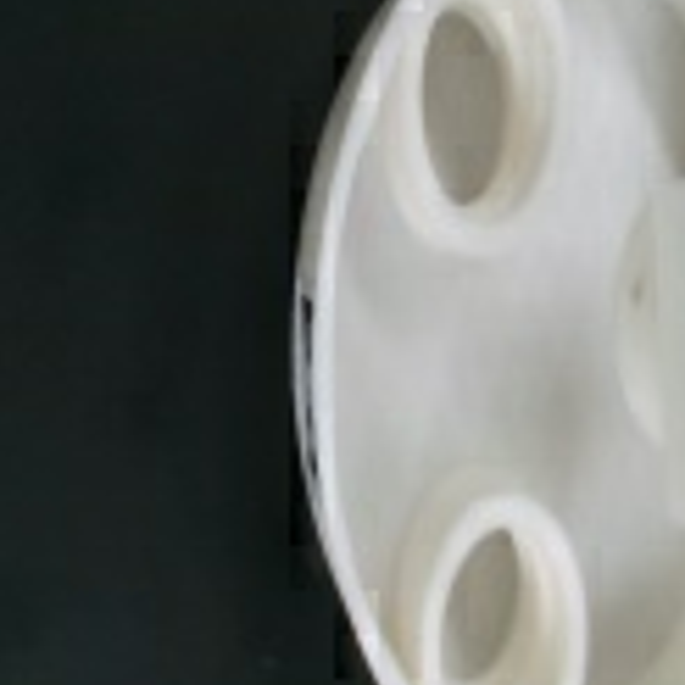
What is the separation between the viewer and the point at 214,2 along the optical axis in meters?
0.176

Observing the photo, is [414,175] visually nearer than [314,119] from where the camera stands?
Yes

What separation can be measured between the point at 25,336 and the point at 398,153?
7.6 cm

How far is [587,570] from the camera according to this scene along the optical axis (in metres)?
0.189

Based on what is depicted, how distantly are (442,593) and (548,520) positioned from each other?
23 mm

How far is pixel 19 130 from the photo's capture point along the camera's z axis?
0.171 meters

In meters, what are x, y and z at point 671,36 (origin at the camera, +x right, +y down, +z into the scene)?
(0.067, -0.035, 0.182)

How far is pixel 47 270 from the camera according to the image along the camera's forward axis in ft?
0.569

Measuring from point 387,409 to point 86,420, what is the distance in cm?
6.0

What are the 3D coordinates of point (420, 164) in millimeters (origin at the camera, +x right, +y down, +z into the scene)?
(14, -18, 157)

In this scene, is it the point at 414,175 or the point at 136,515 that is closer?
the point at 414,175

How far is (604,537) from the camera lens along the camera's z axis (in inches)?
7.46

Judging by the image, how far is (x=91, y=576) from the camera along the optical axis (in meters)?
0.178

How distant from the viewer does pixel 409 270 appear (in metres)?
0.176

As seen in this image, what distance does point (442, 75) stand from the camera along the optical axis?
18.0 cm

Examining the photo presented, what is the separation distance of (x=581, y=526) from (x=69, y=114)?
0.116 meters

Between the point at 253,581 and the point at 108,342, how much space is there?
0.041 meters

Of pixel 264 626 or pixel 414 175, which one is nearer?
pixel 414 175

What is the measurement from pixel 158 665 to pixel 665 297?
0.355ft

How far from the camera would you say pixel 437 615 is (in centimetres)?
15.9

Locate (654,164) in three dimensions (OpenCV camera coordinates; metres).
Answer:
(0.066, -0.021, 0.187)
